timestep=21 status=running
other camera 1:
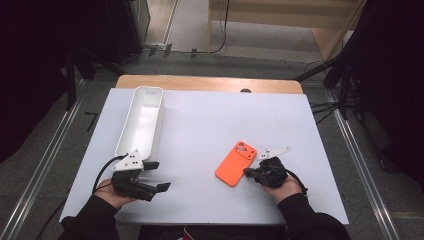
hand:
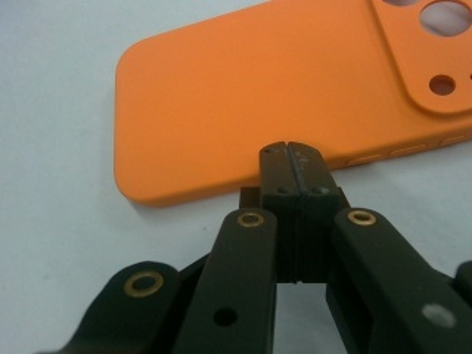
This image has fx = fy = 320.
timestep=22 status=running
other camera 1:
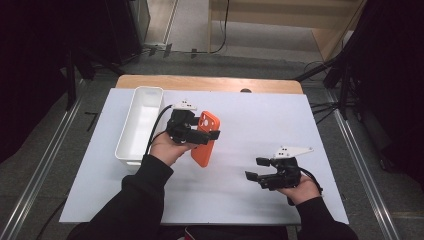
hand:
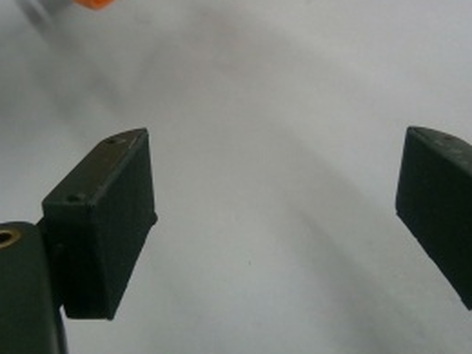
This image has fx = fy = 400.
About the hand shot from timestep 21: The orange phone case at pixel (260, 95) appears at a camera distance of 105 millimeters.
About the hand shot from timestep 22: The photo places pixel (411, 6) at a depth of 214 millimeters.
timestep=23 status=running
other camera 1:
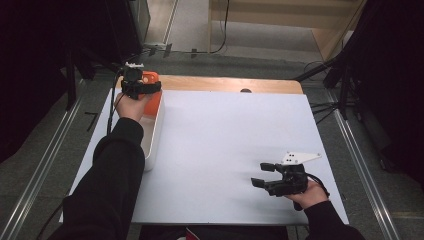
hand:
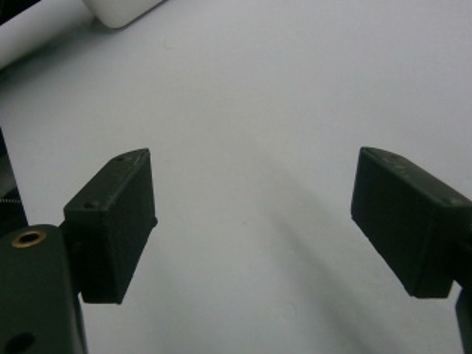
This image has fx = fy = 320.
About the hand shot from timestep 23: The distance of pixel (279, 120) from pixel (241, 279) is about 105 millimeters.
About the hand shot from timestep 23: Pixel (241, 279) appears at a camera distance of 159 millimeters.
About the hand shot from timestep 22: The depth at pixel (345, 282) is 152 millimeters.
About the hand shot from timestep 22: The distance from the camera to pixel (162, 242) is 186 millimeters.
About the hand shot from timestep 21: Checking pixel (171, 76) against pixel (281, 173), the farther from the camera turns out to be pixel (171, 76).
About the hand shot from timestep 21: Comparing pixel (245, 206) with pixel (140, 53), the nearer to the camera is pixel (245, 206).
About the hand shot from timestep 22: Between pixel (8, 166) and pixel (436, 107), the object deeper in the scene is pixel (8, 166).
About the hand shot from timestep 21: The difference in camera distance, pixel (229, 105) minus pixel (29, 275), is -23 millimeters.
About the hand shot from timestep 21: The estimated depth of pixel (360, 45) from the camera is 110 millimeters.
